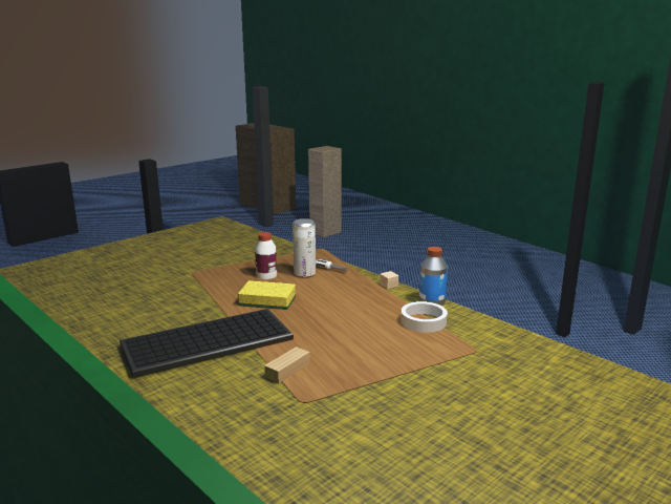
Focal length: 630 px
[request] Which of the two, the bottle @ (265,256) or the surface at (241,326), is further from the camera?
[reply] The bottle @ (265,256).
[request] Tell me how far into the scene the surface at (567,321) sits, measured from the camera. Report lengths in m.
[reply] 2.69 m.
[request] Of the surface at (208,327) and the surface at (396,287), which is a longer way from the camera?
[reply] The surface at (396,287).
[request] How far does the camera sit from the sponge @ (266,295) (m)?
[reply] 1.33 m.
